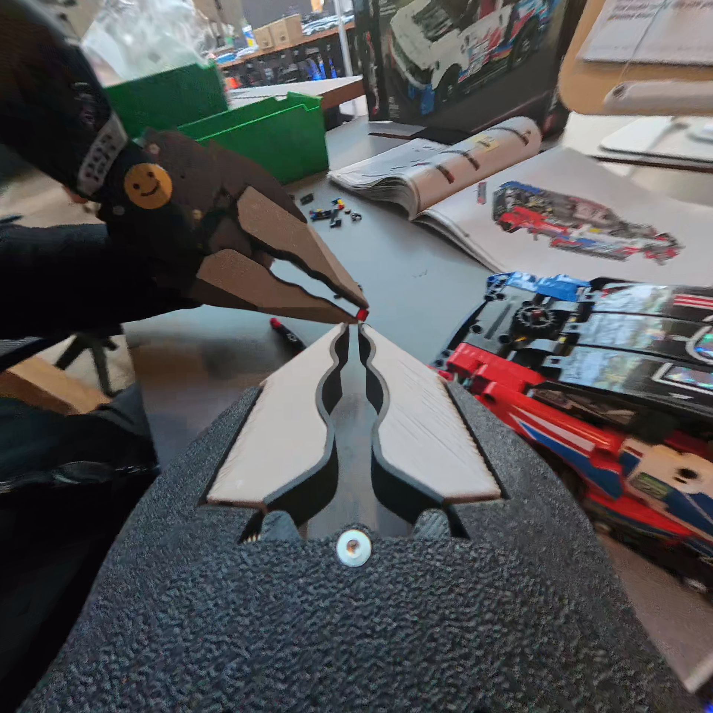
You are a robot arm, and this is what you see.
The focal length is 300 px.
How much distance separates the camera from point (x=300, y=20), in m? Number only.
2.629

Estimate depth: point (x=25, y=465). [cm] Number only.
19.6

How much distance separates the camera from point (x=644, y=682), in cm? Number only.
4.1

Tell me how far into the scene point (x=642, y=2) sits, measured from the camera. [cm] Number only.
29.7

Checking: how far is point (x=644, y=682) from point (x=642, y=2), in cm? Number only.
53.2

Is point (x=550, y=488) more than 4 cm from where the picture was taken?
yes

